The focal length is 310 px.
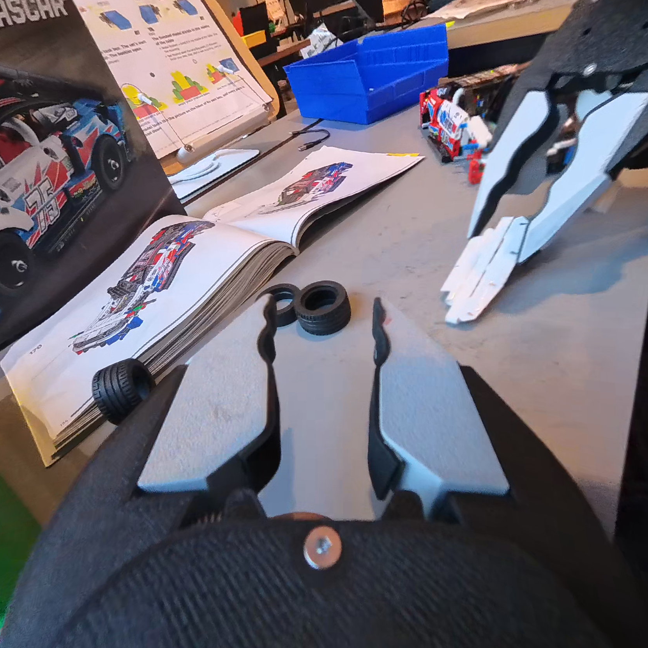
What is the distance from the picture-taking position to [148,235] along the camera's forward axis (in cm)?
38.2

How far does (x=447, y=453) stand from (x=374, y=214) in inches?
13.14

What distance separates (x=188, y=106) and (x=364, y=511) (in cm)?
60.9

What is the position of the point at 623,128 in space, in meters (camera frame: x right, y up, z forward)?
(0.167, 0.110, 0.175)

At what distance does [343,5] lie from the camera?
10.218ft

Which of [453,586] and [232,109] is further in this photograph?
[232,109]

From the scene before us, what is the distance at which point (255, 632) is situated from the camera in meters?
0.041

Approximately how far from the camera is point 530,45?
2.023 ft

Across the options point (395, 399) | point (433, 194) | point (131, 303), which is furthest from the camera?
point (433, 194)

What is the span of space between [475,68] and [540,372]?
0.809m

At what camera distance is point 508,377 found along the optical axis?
186 millimetres

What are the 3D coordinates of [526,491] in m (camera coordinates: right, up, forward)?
(0.040, -0.033, 0.061)

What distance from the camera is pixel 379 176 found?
1.389ft

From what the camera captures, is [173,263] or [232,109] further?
[232,109]

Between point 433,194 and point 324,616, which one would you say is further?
point 433,194

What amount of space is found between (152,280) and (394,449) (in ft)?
1.035

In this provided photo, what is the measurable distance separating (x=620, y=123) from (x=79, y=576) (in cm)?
28.6

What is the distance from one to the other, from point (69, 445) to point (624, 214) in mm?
472

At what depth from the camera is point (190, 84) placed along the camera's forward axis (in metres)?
0.513

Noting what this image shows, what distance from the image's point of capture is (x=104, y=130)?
13.84 inches

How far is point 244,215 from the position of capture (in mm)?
412

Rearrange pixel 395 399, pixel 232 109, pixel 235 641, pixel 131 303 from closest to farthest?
pixel 235 641 → pixel 395 399 → pixel 131 303 → pixel 232 109

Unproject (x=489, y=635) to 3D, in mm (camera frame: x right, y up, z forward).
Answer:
(22, -41, 41)
